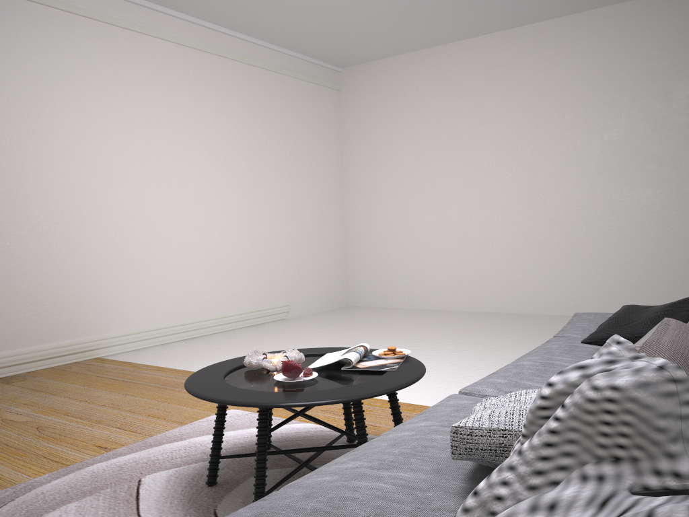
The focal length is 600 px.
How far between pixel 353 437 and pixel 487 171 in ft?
17.3

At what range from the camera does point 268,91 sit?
6916 mm

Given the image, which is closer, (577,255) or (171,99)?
(171,99)

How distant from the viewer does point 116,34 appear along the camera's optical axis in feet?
17.4

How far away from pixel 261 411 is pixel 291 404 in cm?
20

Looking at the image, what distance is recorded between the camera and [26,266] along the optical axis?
466 centimetres

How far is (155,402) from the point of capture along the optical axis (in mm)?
3636

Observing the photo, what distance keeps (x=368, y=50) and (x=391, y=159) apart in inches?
53.2

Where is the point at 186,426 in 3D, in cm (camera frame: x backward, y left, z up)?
(-310, 95, -87)

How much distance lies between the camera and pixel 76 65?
500 centimetres

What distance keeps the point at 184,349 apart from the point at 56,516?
332cm

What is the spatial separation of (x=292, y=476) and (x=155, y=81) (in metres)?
4.57

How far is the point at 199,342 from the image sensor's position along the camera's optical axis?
5.77 meters

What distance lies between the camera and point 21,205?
463cm

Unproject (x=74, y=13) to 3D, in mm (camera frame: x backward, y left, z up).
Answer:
(-4974, 2454, 2052)

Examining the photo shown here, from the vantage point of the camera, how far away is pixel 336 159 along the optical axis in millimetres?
7971

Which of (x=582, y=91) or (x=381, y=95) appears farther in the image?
(x=381, y=95)

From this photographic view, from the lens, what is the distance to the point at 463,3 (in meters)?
5.87

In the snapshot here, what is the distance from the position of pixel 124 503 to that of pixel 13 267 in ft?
10.2

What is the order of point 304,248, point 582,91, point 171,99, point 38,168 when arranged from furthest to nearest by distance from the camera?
point 304,248
point 582,91
point 171,99
point 38,168

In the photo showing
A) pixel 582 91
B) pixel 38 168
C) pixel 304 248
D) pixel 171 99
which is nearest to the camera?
pixel 38 168

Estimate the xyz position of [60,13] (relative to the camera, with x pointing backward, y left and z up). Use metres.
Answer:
(-4.89, 2.53, 2.01)

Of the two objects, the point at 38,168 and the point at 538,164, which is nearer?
the point at 38,168
